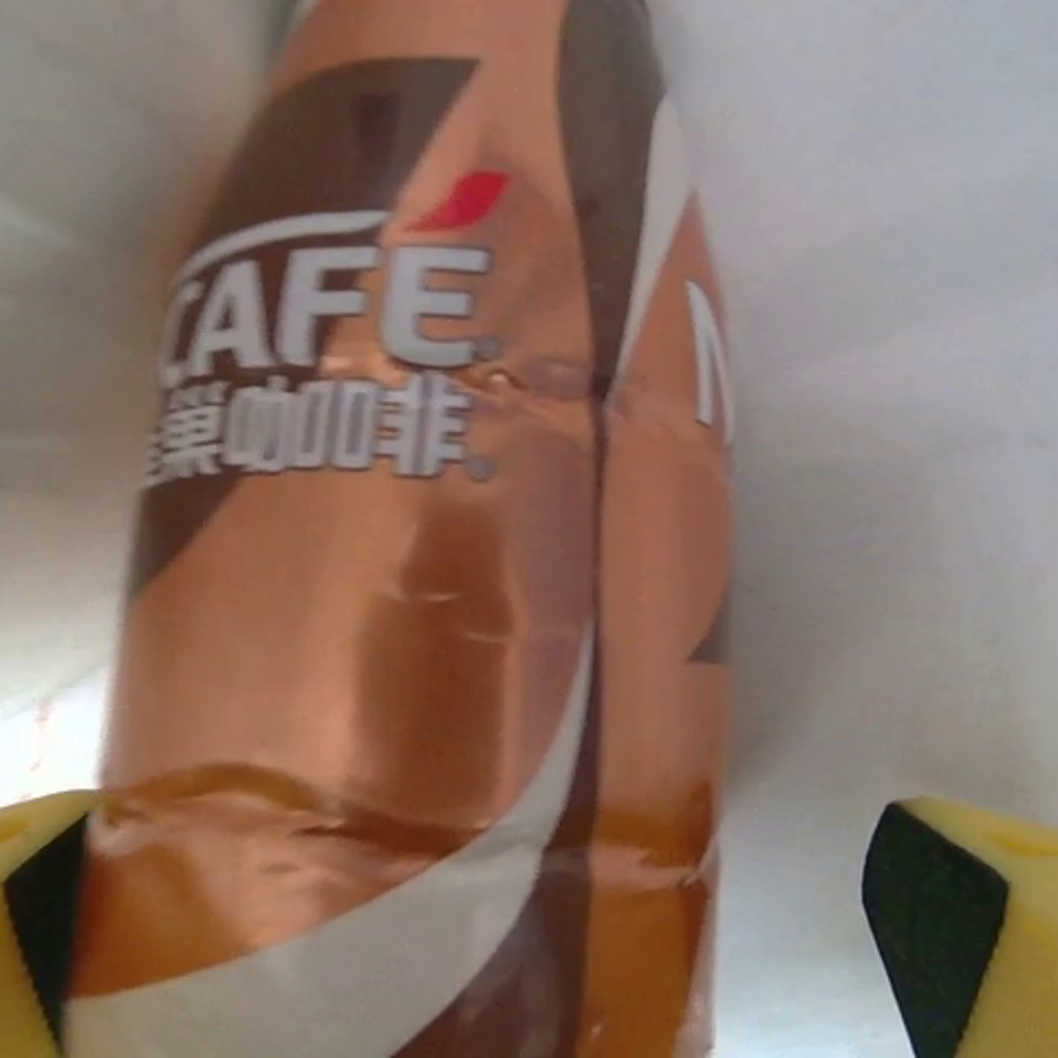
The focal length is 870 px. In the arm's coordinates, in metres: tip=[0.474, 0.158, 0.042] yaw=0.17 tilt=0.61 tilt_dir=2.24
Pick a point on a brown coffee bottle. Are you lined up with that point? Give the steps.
Brown coffee bottle: at (433, 664)
Going straight down, the gripper lands at: (504, 838)
Offset right in the image ≈ 0.006 m (as if seen from straight overhead; perspective puts the point's pixel left of the landing spot)
Offset up in the image ≈ 0.022 m
Image right, in the arm's axes = (cos(yaw), sin(yaw)) = (cos(0.17), sin(0.17)) = (0.986, 0.169)
Image up, in the arm's axes = (-sin(yaw), cos(yaw)) = (-0.169, 0.986)
Move = offset right × image right + offset up × image up = 0.006 × (0.986, 0.169) + 0.022 × (-0.169, 0.986) = (0.002, 0.023) m
Goal = tip + move = (0.474, 0.158) + (0.002, 0.023) = (0.476, 0.181) m
Distance to move = √(0.002² + 0.023²) = 0.023 m
Lined up (within 0.02 m)? 0.023 ≥ 0.02, so no
